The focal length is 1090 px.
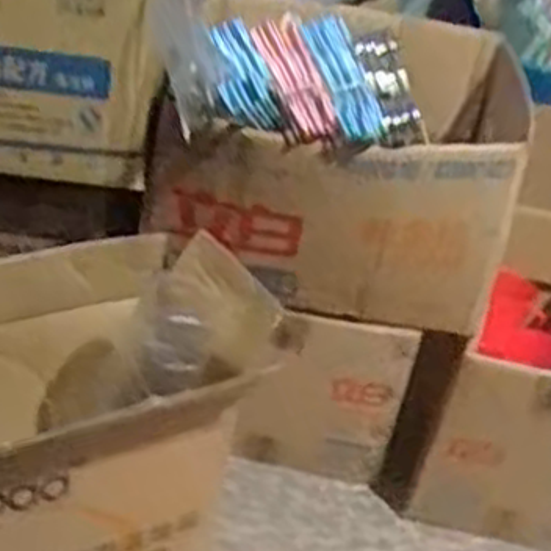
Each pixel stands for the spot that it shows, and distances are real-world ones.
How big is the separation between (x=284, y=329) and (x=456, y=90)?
34.3 centimetres

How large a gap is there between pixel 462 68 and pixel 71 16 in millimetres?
476

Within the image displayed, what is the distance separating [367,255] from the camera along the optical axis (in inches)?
45.38

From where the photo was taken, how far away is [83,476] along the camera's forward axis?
2.892 feet

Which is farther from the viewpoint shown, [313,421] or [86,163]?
[313,421]

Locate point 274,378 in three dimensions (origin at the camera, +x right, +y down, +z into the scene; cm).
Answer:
(-0.1, 11.9, 126.0)

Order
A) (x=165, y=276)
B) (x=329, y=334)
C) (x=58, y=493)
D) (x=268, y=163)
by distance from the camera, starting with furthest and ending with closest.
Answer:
1. (x=329, y=334)
2. (x=268, y=163)
3. (x=165, y=276)
4. (x=58, y=493)

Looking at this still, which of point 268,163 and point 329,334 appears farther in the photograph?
point 329,334

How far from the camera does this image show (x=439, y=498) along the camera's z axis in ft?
4.198

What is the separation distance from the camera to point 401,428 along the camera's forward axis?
1285mm

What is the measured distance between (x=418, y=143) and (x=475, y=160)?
6.3 cm

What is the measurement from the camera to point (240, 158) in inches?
43.40

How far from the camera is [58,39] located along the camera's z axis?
3.539ft

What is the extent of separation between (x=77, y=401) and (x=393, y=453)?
42.7 cm

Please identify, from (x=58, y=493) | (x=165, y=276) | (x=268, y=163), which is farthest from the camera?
(x=268, y=163)

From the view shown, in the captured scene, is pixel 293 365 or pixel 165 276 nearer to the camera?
pixel 165 276

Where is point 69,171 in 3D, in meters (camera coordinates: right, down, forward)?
(-0.208, -0.105, 1.099)

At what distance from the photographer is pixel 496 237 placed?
1143mm

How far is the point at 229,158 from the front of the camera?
1.104 meters

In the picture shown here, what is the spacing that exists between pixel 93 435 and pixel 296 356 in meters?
0.420

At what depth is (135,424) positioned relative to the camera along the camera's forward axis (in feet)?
2.904

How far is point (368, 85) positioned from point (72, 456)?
0.581m

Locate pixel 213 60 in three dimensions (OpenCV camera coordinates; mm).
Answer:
(-59, -202, 1041)
